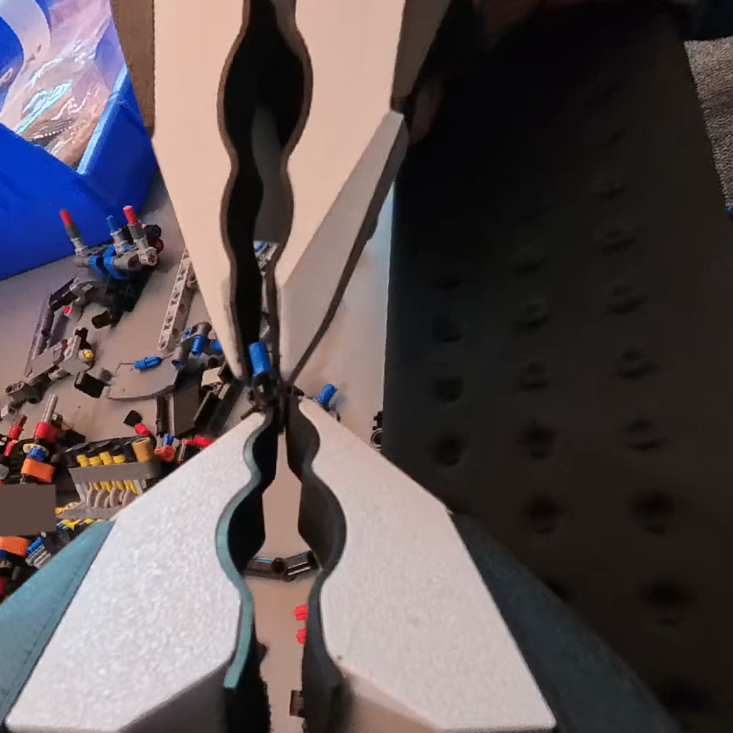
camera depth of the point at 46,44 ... 459 mm
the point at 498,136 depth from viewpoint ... 234 mm
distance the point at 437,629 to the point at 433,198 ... 186 mm
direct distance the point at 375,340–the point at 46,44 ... 412 mm
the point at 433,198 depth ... 231 mm
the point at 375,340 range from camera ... 238 mm
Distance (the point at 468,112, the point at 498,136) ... 22 mm
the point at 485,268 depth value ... 203 mm
